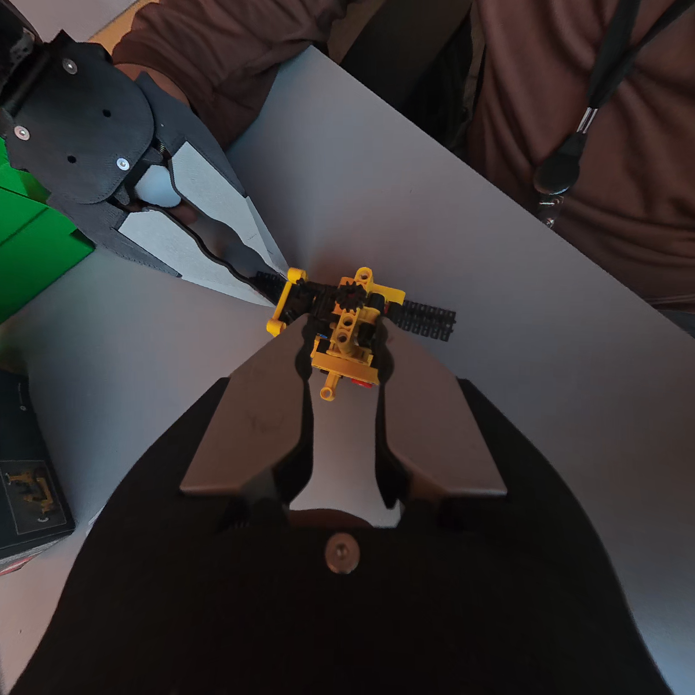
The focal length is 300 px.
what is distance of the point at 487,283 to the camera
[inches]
7.9
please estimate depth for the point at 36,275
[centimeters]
26.0
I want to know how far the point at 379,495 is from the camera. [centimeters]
18.4
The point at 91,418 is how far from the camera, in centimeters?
23.4
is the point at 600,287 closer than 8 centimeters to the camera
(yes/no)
no
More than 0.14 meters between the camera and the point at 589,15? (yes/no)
yes
